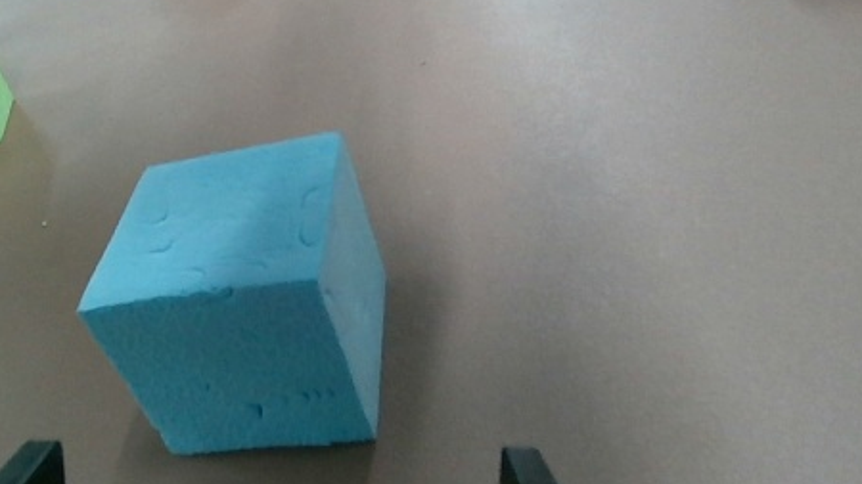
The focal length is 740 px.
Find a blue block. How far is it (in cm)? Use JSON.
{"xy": [232, 299], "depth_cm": 16.7}
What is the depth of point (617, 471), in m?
0.170
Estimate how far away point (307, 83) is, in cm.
37.3
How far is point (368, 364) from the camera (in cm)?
19.7
